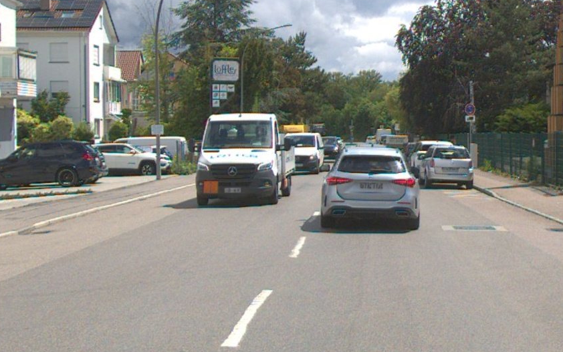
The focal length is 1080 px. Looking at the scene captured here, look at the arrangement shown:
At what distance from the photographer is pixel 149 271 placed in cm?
1352

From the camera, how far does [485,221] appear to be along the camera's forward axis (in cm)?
2224

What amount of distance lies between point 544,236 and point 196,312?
1003cm

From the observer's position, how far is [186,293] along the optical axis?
11.4 metres

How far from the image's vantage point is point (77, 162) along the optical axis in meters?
41.7

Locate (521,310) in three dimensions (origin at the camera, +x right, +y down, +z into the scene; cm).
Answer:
(227, 123, 1012)

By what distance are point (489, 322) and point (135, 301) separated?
143 inches

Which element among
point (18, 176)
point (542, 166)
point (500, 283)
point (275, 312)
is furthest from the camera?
point (18, 176)

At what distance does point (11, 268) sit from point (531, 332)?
26.3 ft

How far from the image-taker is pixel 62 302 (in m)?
11.1

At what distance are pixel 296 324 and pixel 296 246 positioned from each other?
696 centimetres

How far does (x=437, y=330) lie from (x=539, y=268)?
4.95m

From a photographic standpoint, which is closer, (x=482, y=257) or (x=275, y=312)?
(x=275, y=312)

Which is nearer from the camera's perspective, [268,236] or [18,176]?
[268,236]

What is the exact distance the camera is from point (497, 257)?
15.0 meters

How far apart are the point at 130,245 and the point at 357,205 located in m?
3.91

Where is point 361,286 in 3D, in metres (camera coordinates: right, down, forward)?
(0.87, 1.15, 11.71)

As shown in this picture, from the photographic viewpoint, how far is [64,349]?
8528 millimetres

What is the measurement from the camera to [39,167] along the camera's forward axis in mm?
41700

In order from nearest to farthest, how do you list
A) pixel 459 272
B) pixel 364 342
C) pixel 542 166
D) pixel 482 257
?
pixel 364 342
pixel 459 272
pixel 482 257
pixel 542 166

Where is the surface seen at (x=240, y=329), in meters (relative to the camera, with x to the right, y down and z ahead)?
(-0.33, 1.21, 9.08)

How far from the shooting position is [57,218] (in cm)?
2402

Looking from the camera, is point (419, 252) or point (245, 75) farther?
point (245, 75)
